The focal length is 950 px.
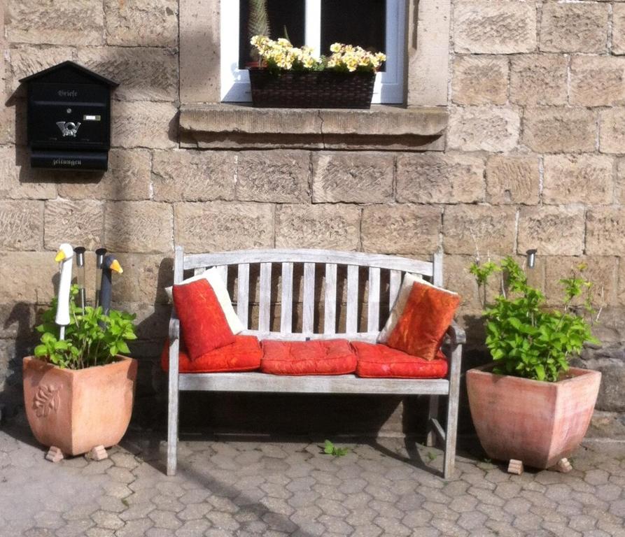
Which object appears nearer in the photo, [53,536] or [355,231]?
[53,536]

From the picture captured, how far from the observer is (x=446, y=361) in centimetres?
496

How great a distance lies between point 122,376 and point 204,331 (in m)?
0.54

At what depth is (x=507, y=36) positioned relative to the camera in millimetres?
5461

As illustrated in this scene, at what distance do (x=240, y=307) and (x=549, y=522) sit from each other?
203 centimetres

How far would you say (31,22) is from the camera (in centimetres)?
540

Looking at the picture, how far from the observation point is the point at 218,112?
17.6ft

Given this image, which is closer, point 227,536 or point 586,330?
point 227,536

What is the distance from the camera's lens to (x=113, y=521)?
4.31m

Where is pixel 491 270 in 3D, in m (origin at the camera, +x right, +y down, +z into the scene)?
(1.00, 0.01, 5.29)

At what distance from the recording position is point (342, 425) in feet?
18.5

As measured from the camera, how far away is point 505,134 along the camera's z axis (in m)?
5.54

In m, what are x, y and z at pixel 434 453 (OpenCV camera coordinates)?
(0.69, 1.05, 5.38)

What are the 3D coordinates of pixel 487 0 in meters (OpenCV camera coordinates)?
(1.00, -1.54, 5.45)

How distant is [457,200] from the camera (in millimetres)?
5566

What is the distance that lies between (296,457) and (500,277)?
160 cm

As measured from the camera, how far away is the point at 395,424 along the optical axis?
5.65m

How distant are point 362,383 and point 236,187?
56.4 inches

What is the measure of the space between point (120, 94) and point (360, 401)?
2.27 meters

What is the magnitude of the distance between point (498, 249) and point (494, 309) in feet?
1.82
